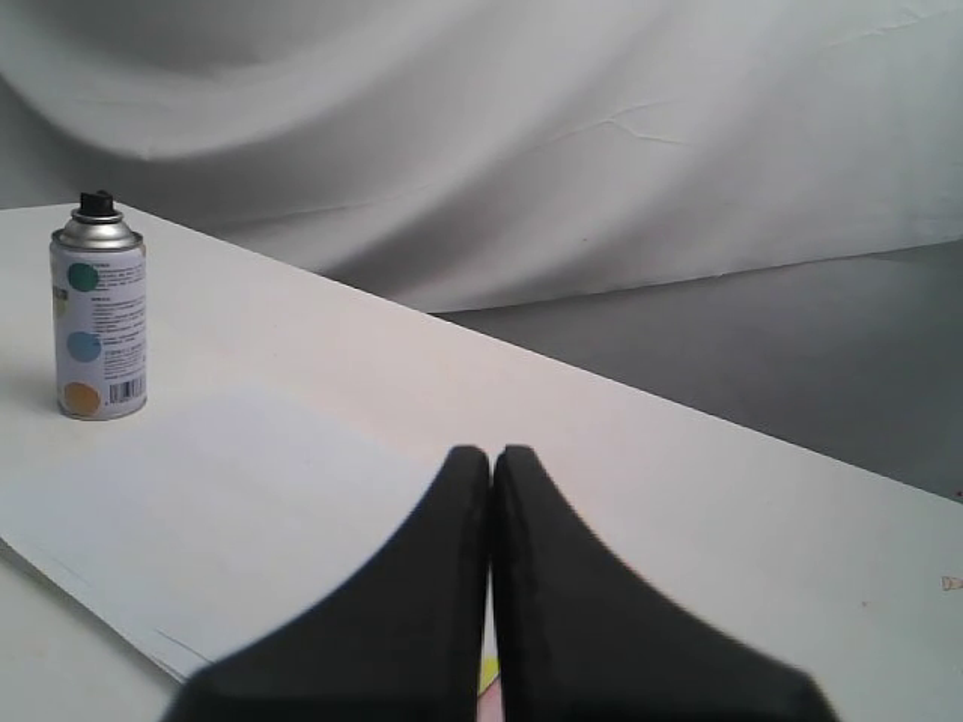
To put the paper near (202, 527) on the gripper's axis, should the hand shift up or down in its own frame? down
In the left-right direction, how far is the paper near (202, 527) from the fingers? left 16.5cm
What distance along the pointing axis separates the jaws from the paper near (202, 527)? 27.9cm
